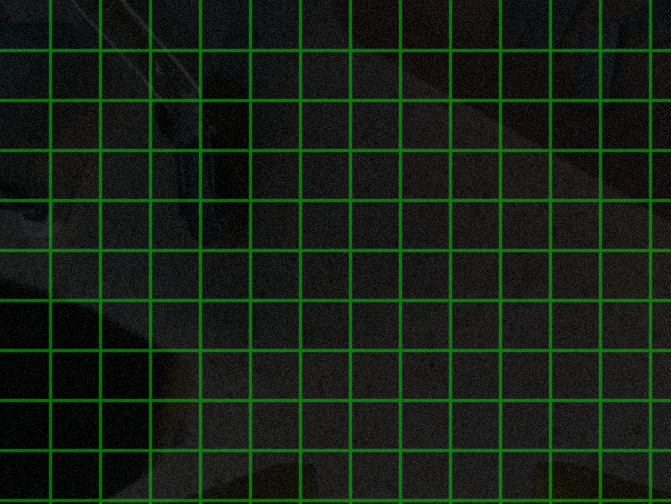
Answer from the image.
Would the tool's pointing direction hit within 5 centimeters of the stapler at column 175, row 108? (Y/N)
N.

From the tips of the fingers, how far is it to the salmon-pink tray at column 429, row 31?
19.6 centimeters.

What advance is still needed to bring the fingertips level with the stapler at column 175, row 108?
20.8 centimeters.

